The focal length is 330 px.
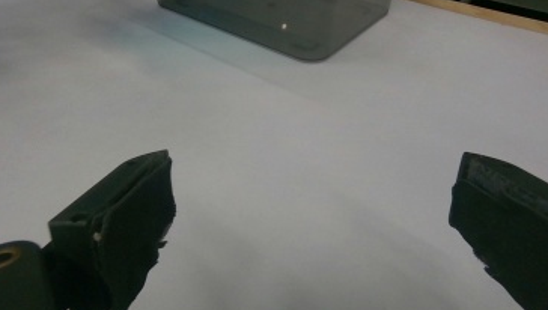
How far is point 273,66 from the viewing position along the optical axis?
0.925 ft

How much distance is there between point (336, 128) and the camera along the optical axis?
0.740ft

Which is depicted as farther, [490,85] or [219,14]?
[219,14]

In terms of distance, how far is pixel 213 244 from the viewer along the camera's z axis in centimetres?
16.5

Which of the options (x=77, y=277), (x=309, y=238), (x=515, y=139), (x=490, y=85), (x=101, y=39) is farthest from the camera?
(x=101, y=39)

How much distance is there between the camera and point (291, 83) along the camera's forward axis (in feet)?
0.865

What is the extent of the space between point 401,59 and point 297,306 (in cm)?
23.8

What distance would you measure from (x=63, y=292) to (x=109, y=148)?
167mm

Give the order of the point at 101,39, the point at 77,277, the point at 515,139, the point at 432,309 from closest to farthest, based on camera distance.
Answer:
the point at 77,277 → the point at 432,309 → the point at 515,139 → the point at 101,39

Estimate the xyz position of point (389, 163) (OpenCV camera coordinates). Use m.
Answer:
(0.072, 0.005, 0.203)

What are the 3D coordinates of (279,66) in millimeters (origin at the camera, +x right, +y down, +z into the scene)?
(5, -76, 282)

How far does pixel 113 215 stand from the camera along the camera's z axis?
63 millimetres

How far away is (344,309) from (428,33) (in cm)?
29.5

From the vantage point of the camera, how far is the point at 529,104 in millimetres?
246

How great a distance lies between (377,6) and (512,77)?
14.1cm

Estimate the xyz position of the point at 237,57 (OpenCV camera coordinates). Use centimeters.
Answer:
(-3.3, -8.7, 29.2)

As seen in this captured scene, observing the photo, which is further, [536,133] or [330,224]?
[536,133]

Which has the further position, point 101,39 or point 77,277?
point 101,39

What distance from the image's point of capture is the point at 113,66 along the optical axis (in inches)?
11.04

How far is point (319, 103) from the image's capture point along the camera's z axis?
24.6 centimetres

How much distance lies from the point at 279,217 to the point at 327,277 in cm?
4.0

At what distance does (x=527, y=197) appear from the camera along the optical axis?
2.59 inches

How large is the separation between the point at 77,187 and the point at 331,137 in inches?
6.23
